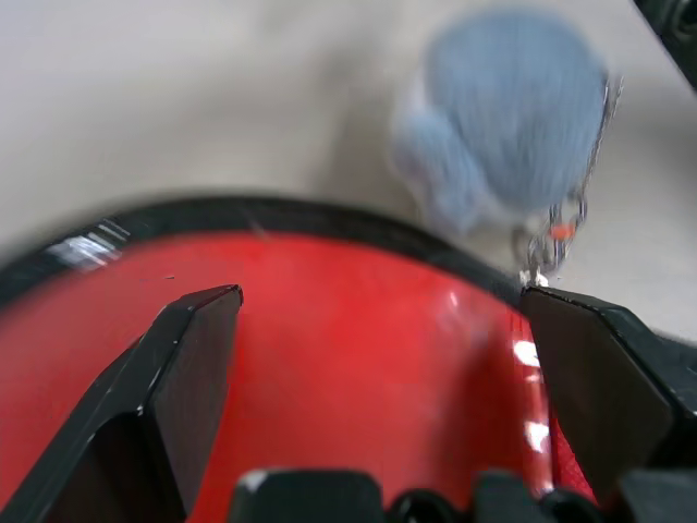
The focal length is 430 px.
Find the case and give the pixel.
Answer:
[328, 328]

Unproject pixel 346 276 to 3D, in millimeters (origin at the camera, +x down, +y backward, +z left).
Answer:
(4, -122, 1)

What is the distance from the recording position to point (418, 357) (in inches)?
4.51

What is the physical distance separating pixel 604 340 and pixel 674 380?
0.038ft

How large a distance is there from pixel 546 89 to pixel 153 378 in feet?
0.405

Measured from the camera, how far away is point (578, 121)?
12.4cm

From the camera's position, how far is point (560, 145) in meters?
0.125

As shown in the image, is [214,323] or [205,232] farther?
[205,232]

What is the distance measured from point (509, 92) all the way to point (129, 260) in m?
0.119

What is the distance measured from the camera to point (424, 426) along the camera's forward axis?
108mm

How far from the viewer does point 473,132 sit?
12.6cm

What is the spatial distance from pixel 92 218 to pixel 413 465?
0.117 meters

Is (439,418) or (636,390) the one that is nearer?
(636,390)

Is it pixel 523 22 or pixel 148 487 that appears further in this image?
pixel 523 22

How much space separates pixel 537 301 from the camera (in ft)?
0.329

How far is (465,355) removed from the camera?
0.377 ft

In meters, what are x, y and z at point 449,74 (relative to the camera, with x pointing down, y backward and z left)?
(-0.055, -0.128, -0.029)

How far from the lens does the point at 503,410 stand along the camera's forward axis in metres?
0.107
